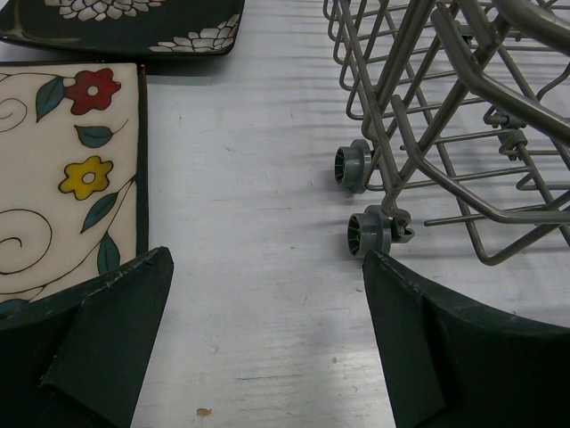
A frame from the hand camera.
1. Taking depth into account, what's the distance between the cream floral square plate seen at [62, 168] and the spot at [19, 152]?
From the cream floral square plate seen at [62, 168] to the spot at [19, 152] it is 3.5 cm.
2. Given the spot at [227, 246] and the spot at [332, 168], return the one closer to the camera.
In the depth comparison of the spot at [227, 246] and the spot at [332, 168], the closer one is the spot at [227, 246].
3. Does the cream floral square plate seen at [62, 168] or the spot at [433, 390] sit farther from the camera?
Between the cream floral square plate seen at [62, 168] and the spot at [433, 390], the one lying at greater depth is the cream floral square plate seen at [62, 168].
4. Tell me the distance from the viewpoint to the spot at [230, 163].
The scene depth at the spot at [230, 163] is 25.0 cm.
